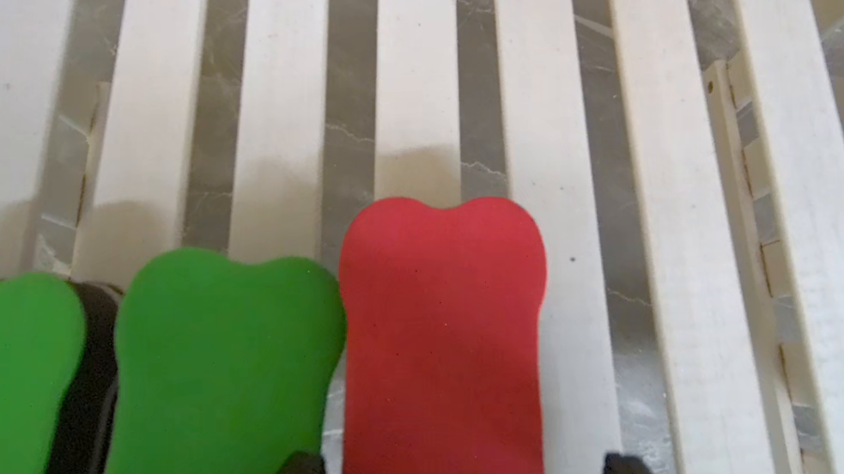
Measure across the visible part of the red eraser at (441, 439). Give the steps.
True size ≈ 3.2 cm
Opposite edges: (343, 439), (542, 439)
Size in the image = 542 - 343 = 199 px
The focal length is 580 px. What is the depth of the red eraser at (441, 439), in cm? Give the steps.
Distance = focal length · true size / size in the image = 580 · 3.2 / 199 = 9.3 cm
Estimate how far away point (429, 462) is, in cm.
9.0
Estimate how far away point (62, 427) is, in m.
0.10
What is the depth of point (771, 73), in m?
0.14
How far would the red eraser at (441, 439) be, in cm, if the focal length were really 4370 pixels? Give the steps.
Distance = focal length · true size / size in the image = 4370 · 3.2 / 199 = 70.3 cm
